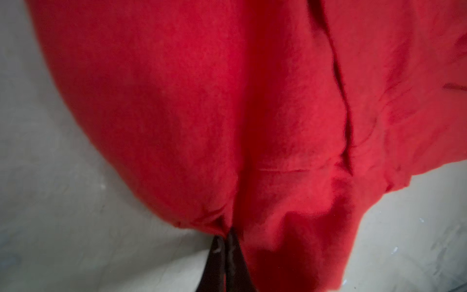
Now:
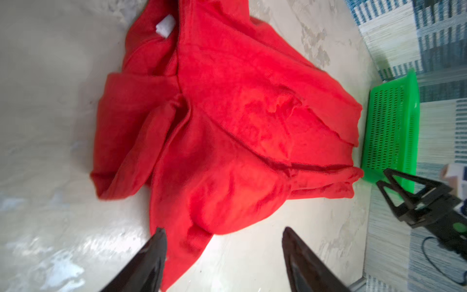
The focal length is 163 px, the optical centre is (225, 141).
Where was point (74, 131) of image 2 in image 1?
out of view
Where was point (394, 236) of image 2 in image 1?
out of view
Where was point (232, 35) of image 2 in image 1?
out of view
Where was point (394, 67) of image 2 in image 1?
out of view
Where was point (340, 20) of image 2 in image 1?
out of view
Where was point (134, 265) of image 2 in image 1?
on the gripper
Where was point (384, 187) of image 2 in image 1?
out of view
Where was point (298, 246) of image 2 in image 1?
on the gripper
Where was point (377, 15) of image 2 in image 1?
out of view
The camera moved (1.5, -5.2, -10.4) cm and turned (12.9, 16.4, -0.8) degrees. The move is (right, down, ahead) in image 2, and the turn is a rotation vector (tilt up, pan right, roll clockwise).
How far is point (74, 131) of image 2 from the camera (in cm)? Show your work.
Match in image 1: out of view, so can't triangulate
Estimated depth ~ 12.5 cm
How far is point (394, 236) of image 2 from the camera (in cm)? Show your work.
Match in image 1: out of view, so can't triangulate
Estimated depth ~ 57.5 cm
